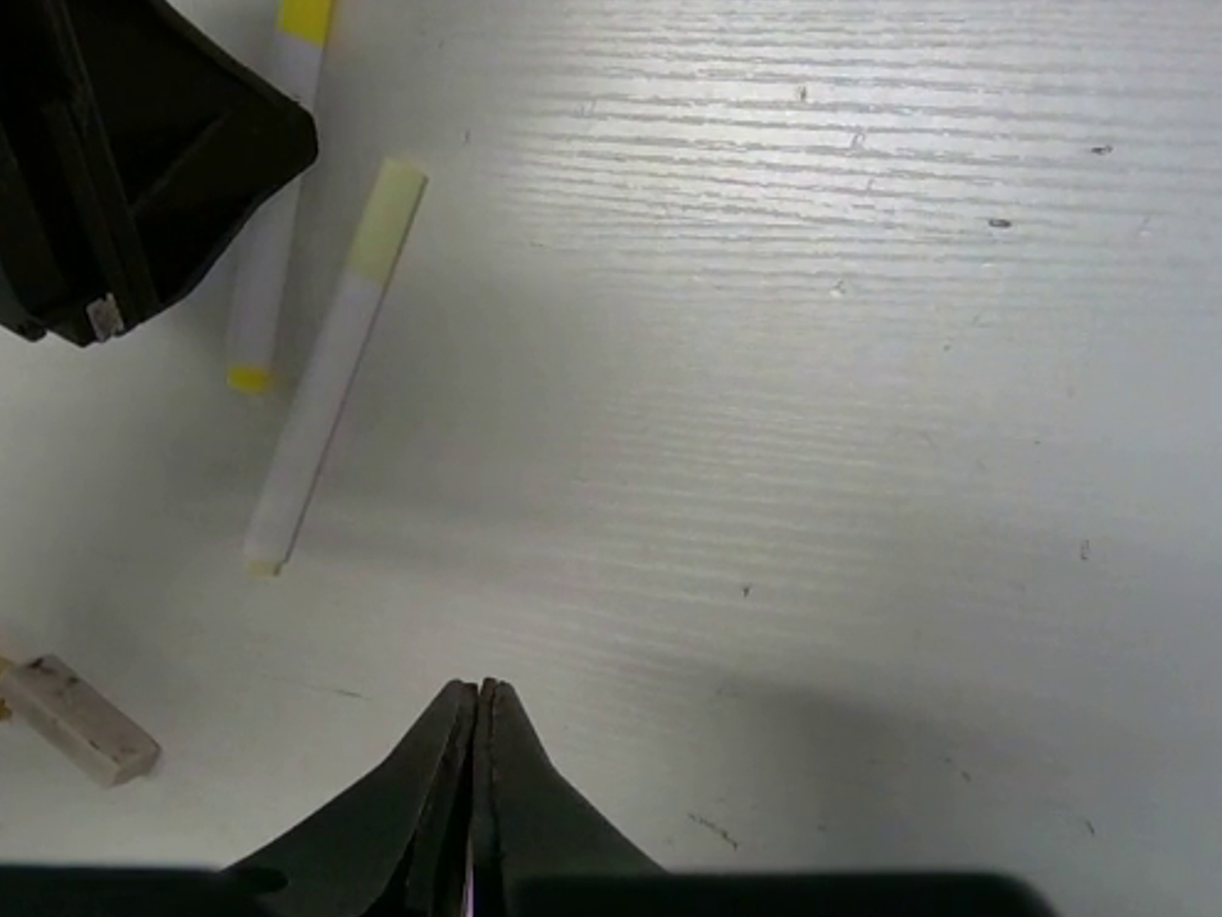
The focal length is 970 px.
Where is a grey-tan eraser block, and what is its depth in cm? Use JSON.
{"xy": [45, 691], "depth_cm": 32.1}
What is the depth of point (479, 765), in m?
0.110
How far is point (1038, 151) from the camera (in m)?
0.199
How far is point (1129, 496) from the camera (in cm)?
20.7
